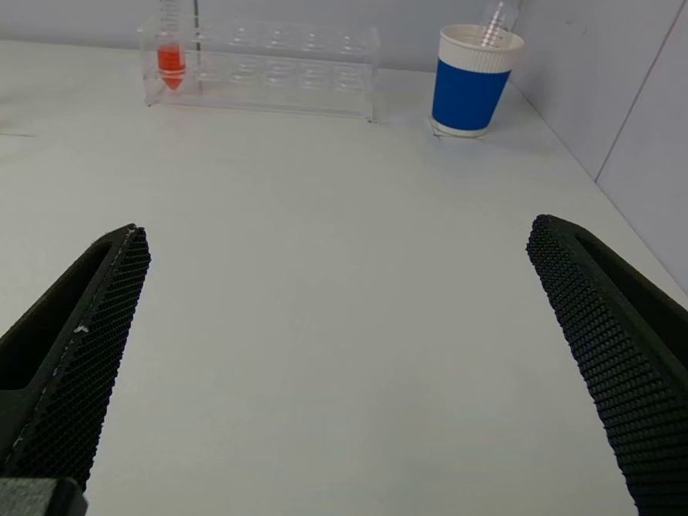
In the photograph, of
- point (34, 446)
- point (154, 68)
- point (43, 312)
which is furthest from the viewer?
point (154, 68)

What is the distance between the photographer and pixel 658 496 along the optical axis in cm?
8.4

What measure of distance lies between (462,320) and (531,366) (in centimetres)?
4.6

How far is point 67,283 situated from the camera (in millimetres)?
97

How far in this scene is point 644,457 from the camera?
3.45 inches

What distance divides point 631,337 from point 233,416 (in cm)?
19.2

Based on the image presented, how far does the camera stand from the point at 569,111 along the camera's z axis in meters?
0.527

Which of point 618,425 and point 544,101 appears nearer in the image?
point 618,425

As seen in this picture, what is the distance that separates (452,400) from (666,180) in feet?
0.832

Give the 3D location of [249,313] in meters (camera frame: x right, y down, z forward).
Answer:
(-0.056, 0.033, 0.295)

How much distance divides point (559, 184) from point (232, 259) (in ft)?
0.997

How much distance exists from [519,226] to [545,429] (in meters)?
0.183

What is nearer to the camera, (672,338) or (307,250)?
(672,338)

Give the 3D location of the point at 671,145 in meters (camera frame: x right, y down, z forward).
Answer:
(0.238, -0.082, 0.388)

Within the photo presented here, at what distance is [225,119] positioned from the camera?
0.496 m

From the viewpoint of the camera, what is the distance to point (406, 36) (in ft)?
2.174

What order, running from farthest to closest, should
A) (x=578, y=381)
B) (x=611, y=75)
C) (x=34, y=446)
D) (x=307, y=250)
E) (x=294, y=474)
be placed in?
1. (x=611, y=75)
2. (x=307, y=250)
3. (x=578, y=381)
4. (x=294, y=474)
5. (x=34, y=446)

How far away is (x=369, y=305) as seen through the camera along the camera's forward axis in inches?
12.28

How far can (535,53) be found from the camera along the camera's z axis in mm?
609

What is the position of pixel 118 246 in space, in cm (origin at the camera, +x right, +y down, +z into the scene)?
(-5.1, -0.3, 11.0)

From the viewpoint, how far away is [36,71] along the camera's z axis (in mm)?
548

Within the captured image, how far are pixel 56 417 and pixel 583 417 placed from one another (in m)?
0.260

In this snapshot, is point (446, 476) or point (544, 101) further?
point (544, 101)
